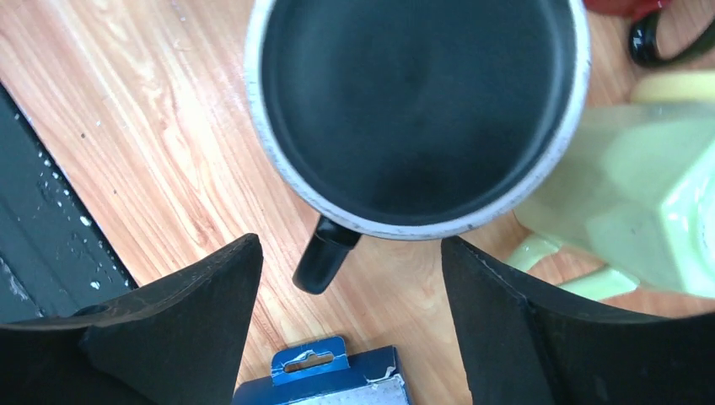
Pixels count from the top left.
Someone ordered these by distance from the lens, farthest first: the black mug, then the blue package. Is that wrong or correct? Answer: Wrong
Compared with the blue package, does the black mug need the focus ring turned more toward infinity? Answer: No
